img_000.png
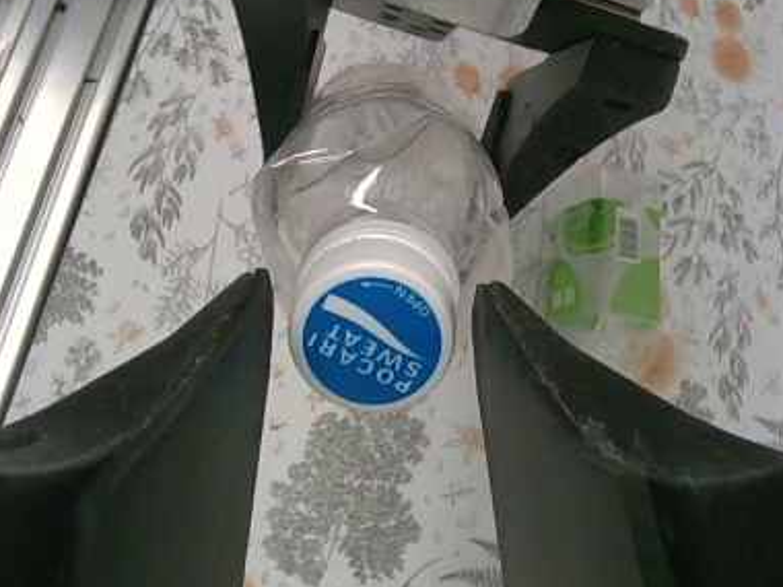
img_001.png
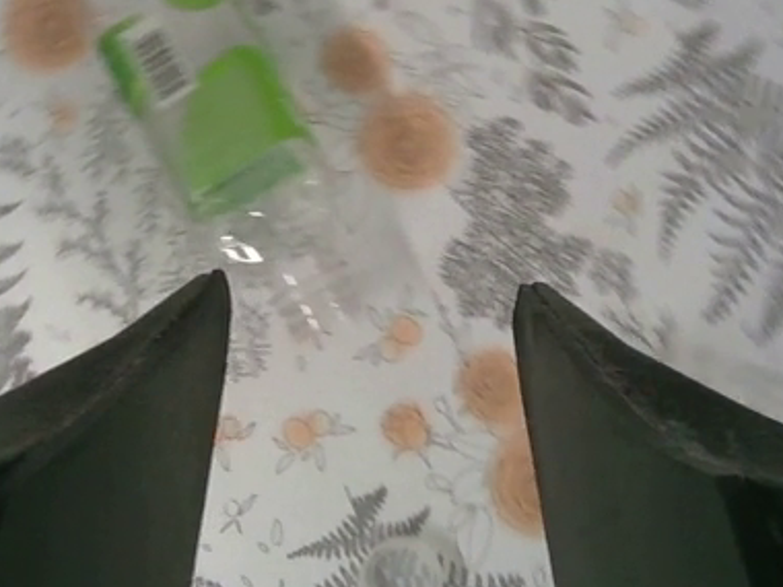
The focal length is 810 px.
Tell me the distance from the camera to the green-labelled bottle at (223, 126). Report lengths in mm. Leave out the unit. 292
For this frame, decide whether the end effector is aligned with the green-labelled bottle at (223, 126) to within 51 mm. no
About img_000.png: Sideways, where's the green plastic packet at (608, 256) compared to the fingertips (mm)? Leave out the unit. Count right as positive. +138
